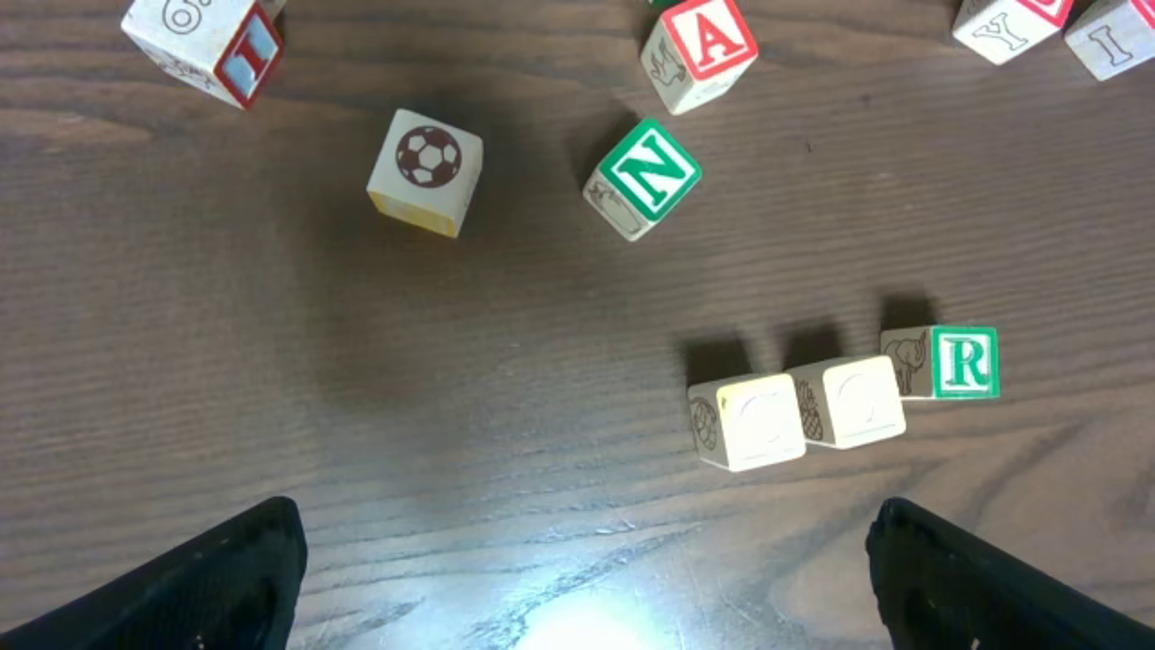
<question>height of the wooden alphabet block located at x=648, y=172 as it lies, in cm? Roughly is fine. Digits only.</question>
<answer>3</answer>
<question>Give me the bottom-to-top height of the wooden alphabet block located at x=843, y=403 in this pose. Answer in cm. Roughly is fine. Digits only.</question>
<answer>3</answer>
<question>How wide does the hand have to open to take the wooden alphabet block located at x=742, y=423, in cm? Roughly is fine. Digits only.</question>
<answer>4</answer>
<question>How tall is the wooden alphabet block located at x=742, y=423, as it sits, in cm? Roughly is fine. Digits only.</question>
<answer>3</answer>
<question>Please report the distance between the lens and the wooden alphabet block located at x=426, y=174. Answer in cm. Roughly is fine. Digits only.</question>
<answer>19</answer>
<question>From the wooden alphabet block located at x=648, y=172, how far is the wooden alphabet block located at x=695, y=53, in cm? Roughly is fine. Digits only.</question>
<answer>5</answer>
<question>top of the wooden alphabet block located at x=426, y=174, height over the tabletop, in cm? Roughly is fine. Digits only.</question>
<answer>3</answer>
